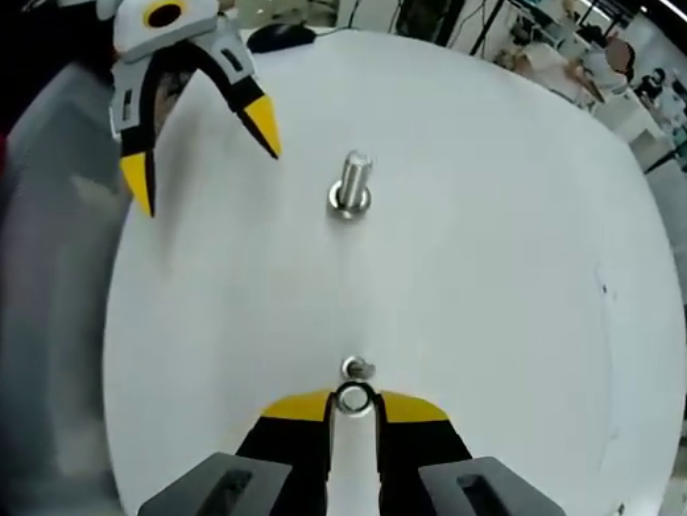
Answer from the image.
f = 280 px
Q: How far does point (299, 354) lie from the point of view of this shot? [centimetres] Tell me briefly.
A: The range from the camera to point (299, 354) is 19.9 cm.
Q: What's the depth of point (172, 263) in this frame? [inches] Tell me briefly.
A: The distance between the lens and point (172, 263) is 8.3 in.
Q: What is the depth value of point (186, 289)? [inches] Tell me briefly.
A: The range from the camera to point (186, 289) is 8.1 in.
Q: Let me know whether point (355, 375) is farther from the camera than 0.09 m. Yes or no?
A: Yes
